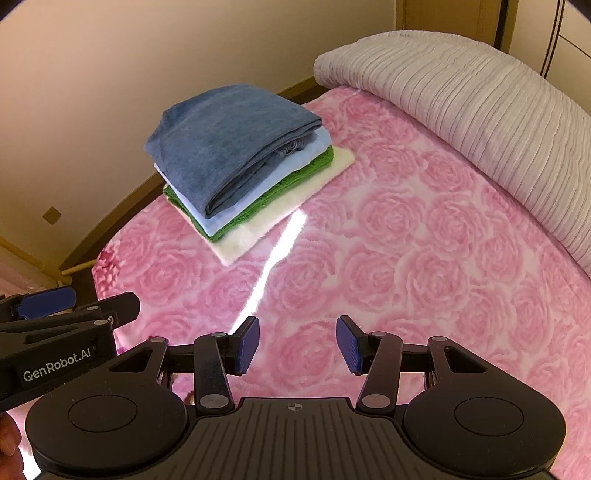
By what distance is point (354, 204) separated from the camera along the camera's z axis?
1.773ft

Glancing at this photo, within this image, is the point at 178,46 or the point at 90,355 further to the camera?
the point at 178,46

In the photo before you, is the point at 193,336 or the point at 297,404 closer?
the point at 297,404

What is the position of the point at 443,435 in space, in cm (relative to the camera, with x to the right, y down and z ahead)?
(3.2, 3.7, 4.4)

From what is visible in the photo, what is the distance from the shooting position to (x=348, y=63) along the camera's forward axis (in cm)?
63.0

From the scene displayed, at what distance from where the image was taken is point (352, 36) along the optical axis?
1465mm

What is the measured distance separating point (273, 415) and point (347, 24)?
2126 mm

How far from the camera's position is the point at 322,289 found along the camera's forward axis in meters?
0.480

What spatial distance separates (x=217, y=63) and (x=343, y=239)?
128.0 cm

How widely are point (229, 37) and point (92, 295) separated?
1.562 m

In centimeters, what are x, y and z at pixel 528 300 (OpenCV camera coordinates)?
(46.0, 7.7, 39.8)

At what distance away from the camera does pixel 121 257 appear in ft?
1.776

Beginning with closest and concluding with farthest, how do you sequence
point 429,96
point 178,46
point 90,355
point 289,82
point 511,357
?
point 90,355 → point 511,357 → point 429,96 → point 178,46 → point 289,82

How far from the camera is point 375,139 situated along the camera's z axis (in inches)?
23.69

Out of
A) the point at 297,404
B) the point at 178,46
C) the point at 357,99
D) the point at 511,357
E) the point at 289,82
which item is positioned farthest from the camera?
the point at 289,82

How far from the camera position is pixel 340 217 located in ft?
1.746

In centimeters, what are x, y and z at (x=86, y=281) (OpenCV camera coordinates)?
(-118.6, 12.0, 127.3)

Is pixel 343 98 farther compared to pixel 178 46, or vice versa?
pixel 178 46

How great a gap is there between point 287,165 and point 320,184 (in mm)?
112

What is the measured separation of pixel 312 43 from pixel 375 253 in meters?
1.618

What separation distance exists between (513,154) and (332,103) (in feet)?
1.583

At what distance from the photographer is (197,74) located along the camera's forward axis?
113.8 centimetres

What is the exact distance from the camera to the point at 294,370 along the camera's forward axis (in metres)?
0.426
